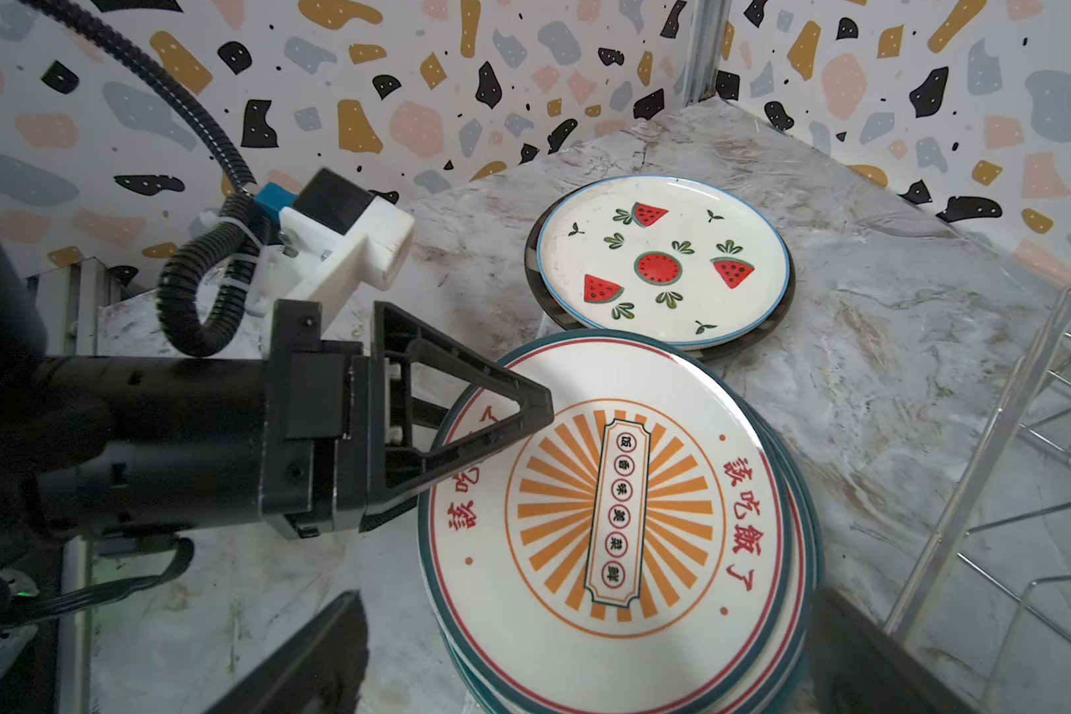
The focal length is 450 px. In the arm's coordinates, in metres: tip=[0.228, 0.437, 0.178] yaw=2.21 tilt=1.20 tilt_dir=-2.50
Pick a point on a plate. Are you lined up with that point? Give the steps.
Plate: pixel (661, 260)
Going straight down, the gripper lands at: (582, 695)
Gap right in the picture ≈ 0.068 m
Gap up in the picture ≈ 0.288 m
Picture right, in the arm's axes = (cos(yaw), sin(yaw)) = (cos(2.21), sin(2.21)) = (-0.597, 0.803)
Picture up, in the arm's axes = (-sin(yaw), cos(yaw)) = (-0.803, -0.597)
Move = gap right · picture right + gap up · picture up = 0.068 · (-0.597, 0.803) + 0.288 · (-0.803, -0.597) = (-0.272, -0.117) m
Target = tip + move = (0.228, 0.437) + (-0.272, -0.117) = (-0.044, 0.320) m
Distance to move = √((-0.272)² + (-0.117)²) = 0.296 m
Lined up (within 0.02 m)? 0.296 ≥ 0.02, so no
